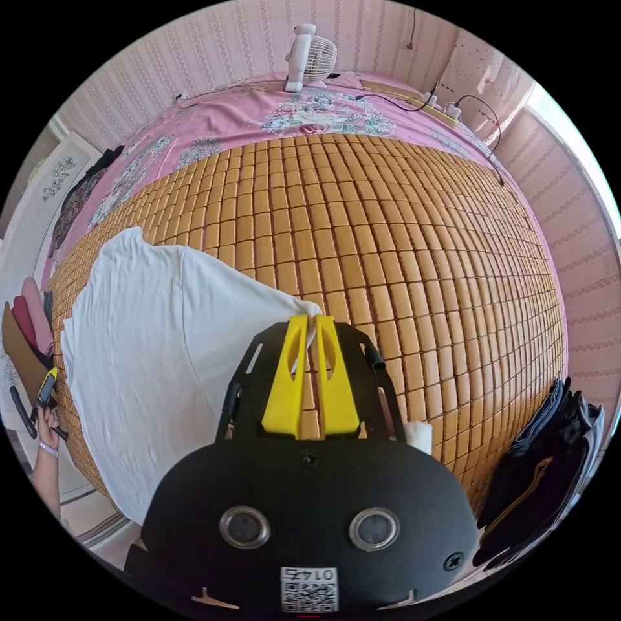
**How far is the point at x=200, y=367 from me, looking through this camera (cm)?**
approximately 18.6 cm

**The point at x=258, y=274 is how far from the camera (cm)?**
approximately 20.5 cm

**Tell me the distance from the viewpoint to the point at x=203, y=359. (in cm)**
approximately 18.8 cm

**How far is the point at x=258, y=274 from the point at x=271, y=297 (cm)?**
approximately 3.5 cm

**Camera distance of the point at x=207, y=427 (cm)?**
approximately 17.5 cm

